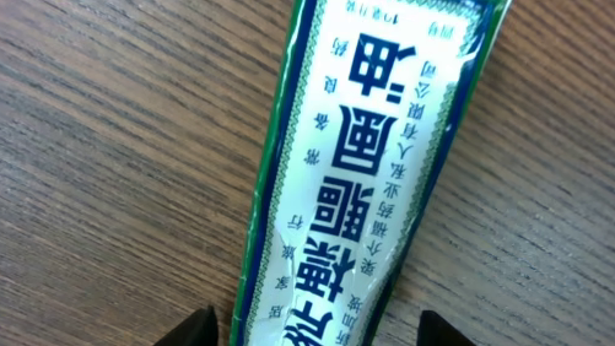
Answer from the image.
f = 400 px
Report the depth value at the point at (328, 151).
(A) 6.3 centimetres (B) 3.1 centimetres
(A) 6.3 centimetres
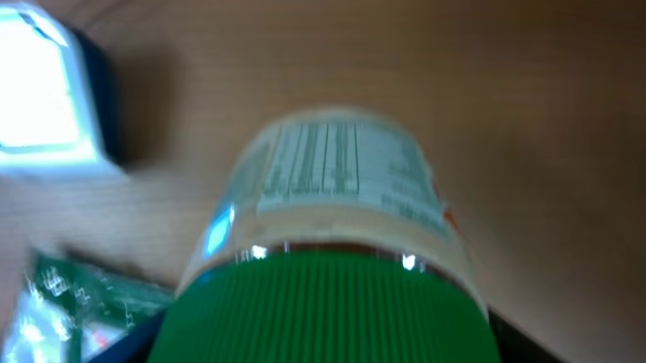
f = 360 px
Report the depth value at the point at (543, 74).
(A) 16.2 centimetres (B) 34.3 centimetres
(B) 34.3 centimetres
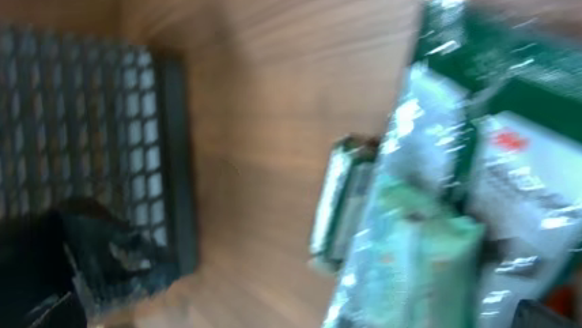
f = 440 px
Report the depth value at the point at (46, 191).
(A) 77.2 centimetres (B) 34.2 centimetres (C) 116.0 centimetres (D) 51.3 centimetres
(D) 51.3 centimetres
